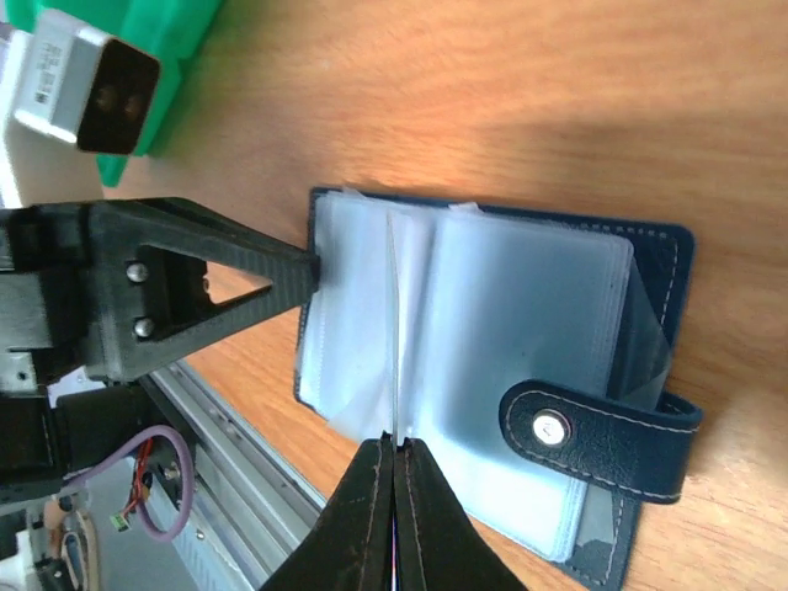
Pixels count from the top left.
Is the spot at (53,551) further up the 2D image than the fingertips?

No.

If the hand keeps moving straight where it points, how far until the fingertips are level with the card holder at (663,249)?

To be level with the card holder at (663,249), the gripper must still advance 1.4 inches.

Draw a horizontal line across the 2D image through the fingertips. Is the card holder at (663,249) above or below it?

The card holder at (663,249) appears above the fingertips in the 2D image.

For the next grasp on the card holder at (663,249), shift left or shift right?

Measured against the claw, the card holder at (663,249) lies right.

